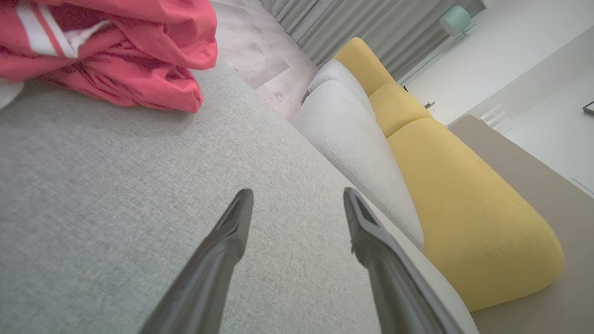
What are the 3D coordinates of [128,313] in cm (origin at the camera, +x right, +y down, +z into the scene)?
(-8.9, 7.2, 11.5)

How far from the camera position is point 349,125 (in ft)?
2.73

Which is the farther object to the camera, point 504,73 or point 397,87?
point 397,87

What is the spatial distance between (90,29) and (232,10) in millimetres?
2249

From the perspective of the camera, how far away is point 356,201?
3.77 inches

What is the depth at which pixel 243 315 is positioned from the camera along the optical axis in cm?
15.4

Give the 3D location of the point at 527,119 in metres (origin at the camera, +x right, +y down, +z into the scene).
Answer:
(1.674, -0.421, 1.567)

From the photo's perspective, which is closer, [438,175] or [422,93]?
[438,175]

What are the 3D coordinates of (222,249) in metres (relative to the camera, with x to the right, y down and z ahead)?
(-0.024, 0.024, 0.074)

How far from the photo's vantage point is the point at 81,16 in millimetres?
134

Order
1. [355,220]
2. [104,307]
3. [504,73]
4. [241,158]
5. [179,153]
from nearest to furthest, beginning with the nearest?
1. [355,220]
2. [104,307]
3. [179,153]
4. [241,158]
5. [504,73]

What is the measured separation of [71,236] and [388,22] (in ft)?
12.69

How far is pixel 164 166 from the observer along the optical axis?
6.77 inches

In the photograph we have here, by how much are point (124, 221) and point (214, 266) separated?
0.10 m

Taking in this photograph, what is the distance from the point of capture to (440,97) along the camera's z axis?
213.2cm

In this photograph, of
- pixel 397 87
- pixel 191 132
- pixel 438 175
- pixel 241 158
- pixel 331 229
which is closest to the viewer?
pixel 191 132

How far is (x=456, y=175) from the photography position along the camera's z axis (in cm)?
96.2

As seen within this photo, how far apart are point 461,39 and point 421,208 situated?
9.568 feet

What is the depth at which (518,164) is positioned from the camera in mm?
1121

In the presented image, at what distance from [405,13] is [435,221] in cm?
326.6

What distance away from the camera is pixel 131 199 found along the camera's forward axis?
0.470ft

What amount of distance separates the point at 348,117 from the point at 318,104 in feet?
0.60

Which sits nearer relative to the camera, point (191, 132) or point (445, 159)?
point (191, 132)
